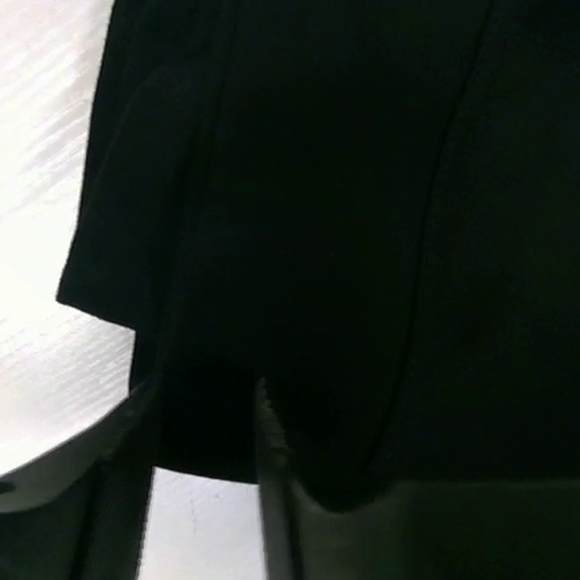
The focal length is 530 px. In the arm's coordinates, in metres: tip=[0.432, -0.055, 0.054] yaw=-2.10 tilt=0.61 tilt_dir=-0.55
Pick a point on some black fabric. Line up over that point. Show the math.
Black fabric: at (380, 205)
Where the gripper would land: (206, 361)
Gap right in the picture ≈ 0.054 m
Gap up in the picture ≈ 0.049 m
Picture right, in the arm's axes = (cos(yaw), sin(yaw)) = (cos(-2.10), sin(-2.10)) = (-0.505, -0.863)
Picture up, in the arm's axes = (-sin(yaw), cos(yaw)) = (0.863, -0.505)
Move = gap right × picture right + gap up × picture up = 0.054 × (-0.505, -0.863) + 0.049 × (0.863, -0.505) = (0.015, -0.071) m
Target = tip + move = (0.432, -0.055) + (0.015, -0.071) = (0.447, -0.126) m
Length of the move = √(0.015² + (-0.071)²) = 0.073 m
Lined up already (within 0.02 m)? 0.073 ≥ 0.02, so no
